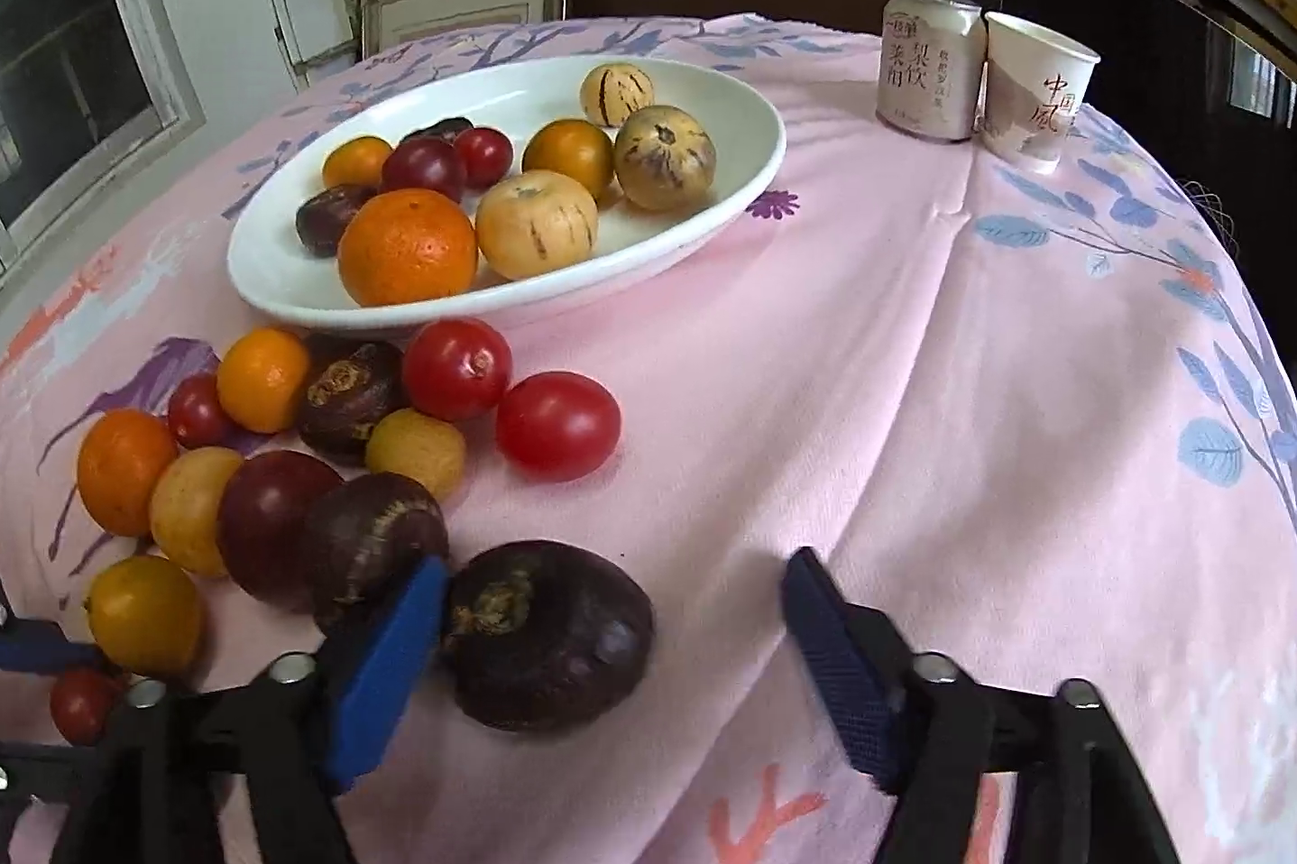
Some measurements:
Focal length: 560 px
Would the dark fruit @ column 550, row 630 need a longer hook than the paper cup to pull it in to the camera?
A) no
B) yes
A
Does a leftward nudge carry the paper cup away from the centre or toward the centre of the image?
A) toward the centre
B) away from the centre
A
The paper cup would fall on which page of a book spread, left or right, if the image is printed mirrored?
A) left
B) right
A
